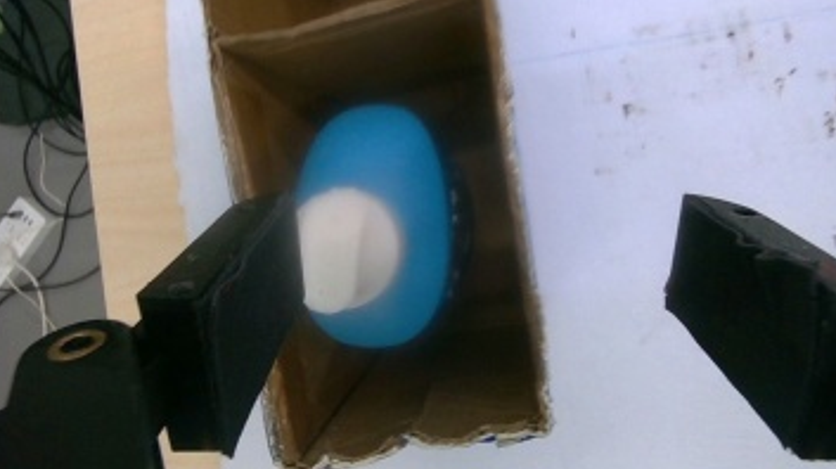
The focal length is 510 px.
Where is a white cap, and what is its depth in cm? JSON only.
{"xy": [351, 235], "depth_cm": 12.8}
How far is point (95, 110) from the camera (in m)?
0.39
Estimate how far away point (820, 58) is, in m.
0.30
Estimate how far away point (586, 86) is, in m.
0.32
